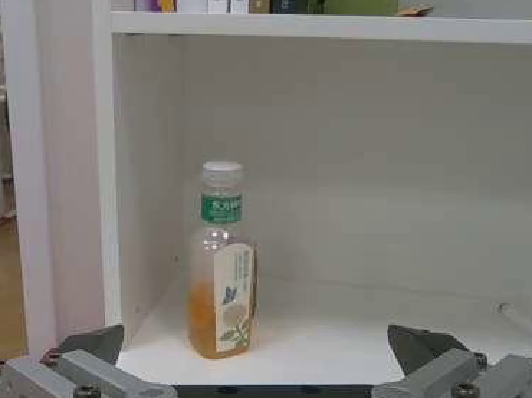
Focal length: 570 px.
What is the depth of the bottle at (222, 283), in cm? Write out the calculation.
Physical size ≈ 20.5 cm
Endpoints: (222, 161), (222, 357)
Size in pixels = 357 − 161 = 196 px
Distance from the camera = focal length × physical size / size in pixels = 570 × 20.5 / 196 = 59.6 cm
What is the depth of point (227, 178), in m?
0.555
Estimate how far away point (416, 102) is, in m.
0.701
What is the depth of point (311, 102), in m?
0.726
